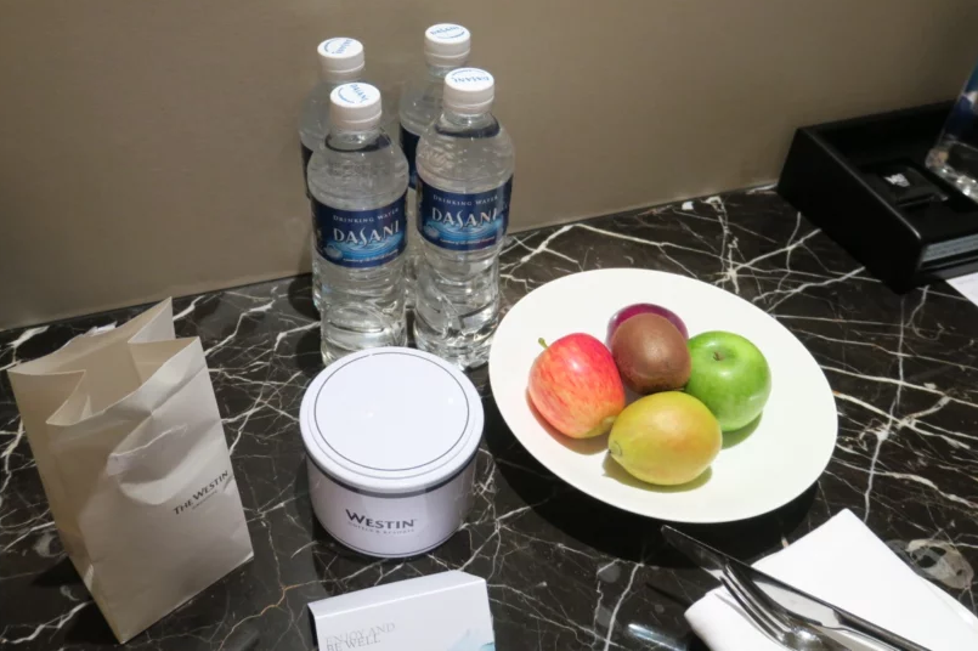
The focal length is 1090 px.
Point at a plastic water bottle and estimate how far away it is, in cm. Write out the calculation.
Pixel: (463, 220)
Edges: (452, 361), (470, 68)
Size in pixels = √((470 − 452)² + (361 − 68)²) = 294 px
Actual size ≈ 23.3 cm
Depth = focal length × actual size / size in pixels = 1090 × 23.3 / 294 = 86.4 cm
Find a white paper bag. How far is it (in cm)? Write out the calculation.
Pixel: (134, 466)
Edges: (102, 333), (169, 609)
Size in pixels = √((169 − 102)² + (609 − 333)²) = 284 px
Actual size ≈ 17.3 cm
Depth = focal length × actual size / size in pixels = 1090 × 17.3 / 284 = 66.4 cm
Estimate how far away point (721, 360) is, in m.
0.800
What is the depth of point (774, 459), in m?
0.780
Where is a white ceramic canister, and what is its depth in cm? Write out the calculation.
Pixel: (391, 448)
Edges: (391, 346), (391, 555)
Size in pixels = 555 − 346 = 209 px
Actual size ≈ 14.0 cm
Depth = focal length × actual size / size in pixels = 1090 × 14.0 / 209 = 73.0 cm
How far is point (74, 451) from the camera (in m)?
0.624
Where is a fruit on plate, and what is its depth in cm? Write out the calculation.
Pixel: (665, 439)
Edges: (609, 442), (721, 435)
Size in pixels = √((721 − 609)² + (442 − 435)²) = 112 px
Actual size ≈ 7.7 cm
Depth = focal length × actual size / size in pixels = 1090 × 7.7 / 112 = 74.9 cm
